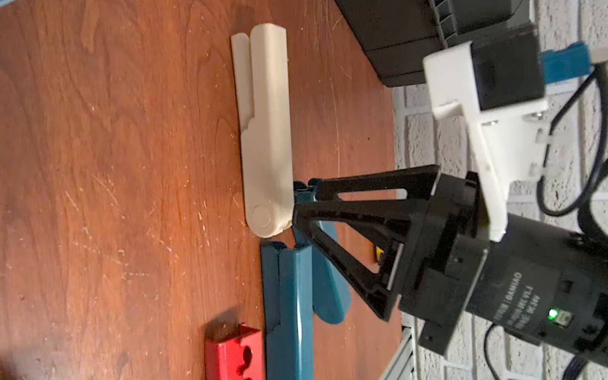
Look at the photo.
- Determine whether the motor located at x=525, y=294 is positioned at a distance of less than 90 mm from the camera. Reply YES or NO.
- NO
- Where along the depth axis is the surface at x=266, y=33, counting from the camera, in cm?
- 27.2 cm
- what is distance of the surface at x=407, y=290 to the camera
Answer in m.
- 0.208 m
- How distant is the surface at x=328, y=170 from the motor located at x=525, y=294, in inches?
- 10.1 in
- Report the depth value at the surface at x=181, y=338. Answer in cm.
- 22.9 cm
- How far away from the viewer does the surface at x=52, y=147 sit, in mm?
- 158 mm
